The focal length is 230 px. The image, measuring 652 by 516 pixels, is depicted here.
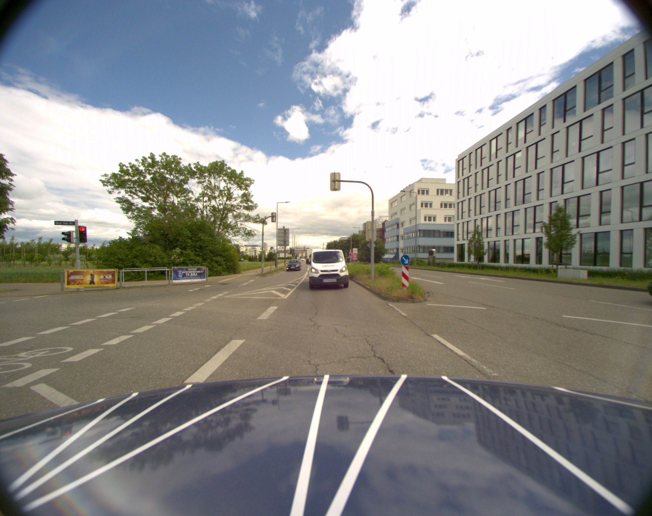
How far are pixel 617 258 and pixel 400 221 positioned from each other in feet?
162

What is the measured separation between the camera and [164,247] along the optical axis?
19776 millimetres

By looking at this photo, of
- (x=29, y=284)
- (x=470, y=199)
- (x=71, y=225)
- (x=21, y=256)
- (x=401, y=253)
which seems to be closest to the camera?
(x=71, y=225)

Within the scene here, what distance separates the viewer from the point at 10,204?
522 inches

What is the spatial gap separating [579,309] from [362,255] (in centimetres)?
5571

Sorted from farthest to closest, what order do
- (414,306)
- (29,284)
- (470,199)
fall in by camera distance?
1. (470,199)
2. (29,284)
3. (414,306)

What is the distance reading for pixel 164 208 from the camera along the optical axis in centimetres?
2384

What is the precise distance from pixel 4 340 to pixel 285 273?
19.3 meters

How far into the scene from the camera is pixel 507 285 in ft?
39.2

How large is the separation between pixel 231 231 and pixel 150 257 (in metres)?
15.7

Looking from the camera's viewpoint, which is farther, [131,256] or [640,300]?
[131,256]

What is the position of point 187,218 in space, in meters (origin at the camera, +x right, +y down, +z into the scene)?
(-14.00, -4.21, 22.84)

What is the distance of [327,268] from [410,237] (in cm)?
5244

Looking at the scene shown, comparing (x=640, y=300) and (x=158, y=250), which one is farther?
(x=158, y=250)

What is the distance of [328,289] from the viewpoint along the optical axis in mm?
11962

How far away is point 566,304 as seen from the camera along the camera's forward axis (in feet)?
23.8

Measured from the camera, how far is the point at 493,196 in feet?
104

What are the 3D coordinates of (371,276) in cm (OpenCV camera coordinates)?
(253, 90, 1300)

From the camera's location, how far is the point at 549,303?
24.6ft

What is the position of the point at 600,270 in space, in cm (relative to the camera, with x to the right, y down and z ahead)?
(2270, 80, 1902)

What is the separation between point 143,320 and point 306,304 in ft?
15.9

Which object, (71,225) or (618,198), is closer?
(71,225)

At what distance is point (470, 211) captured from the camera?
3594cm
